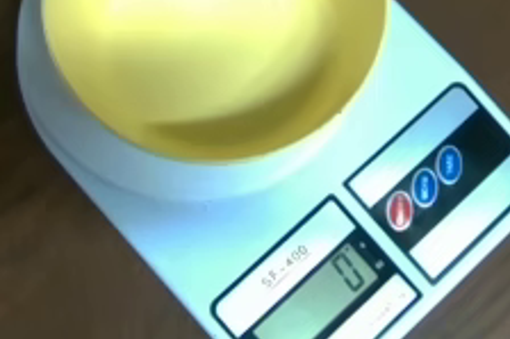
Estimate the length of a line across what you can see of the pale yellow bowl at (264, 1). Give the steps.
Real span ≈ 11.8 cm
Endpoints: (42, 1), (388, 1)
Apparent span = 388 − 42 = 346 px
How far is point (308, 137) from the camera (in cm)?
24.0
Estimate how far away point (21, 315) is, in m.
0.308
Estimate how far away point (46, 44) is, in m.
0.249
